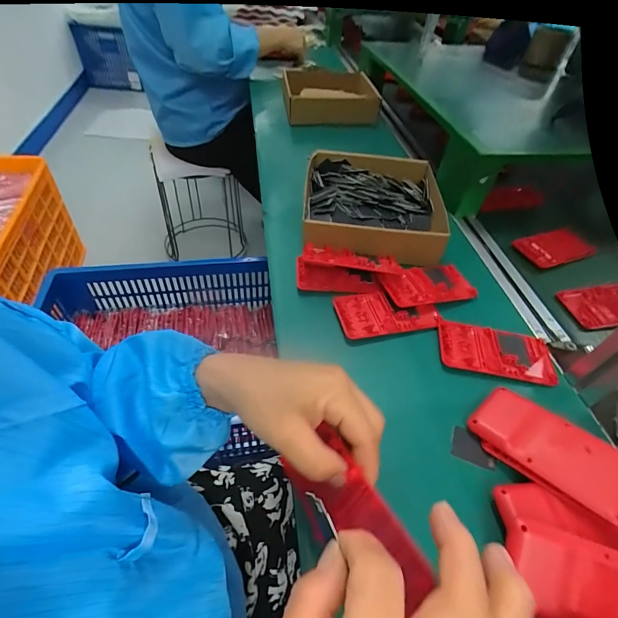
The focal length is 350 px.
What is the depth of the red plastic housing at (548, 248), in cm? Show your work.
Edge pixels: (511, 244), (594, 252)
Physical span ≈ 12.7 cm
Apparent span = √((594 − 511)² + (252 − 244)²) = 83 px
Distance = focal length × physical span ÷ apparent span = 350 × 12.7 ÷ 83 = 53.6 cm
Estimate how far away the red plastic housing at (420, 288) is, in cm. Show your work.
Edge pixels: (385, 291), (468, 281)
Physical span ≈ 10.2 cm
Apparent span = √((468 − 385)² + (291 − 281)²) = 84 px
Distance = focal length × physical span ÷ apparent span = 350 × 10.2 ÷ 84 = 42.5 cm
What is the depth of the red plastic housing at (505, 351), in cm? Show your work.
Edge pixels: (438, 342), (554, 367)
Physical span ≈ 12.9 cm
Apparent span = √((554 − 438)² + (367 − 342)²) = 119 px
Distance = focal length × physical span ÷ apparent span = 350 × 12.9 ÷ 119 = 37.9 cm
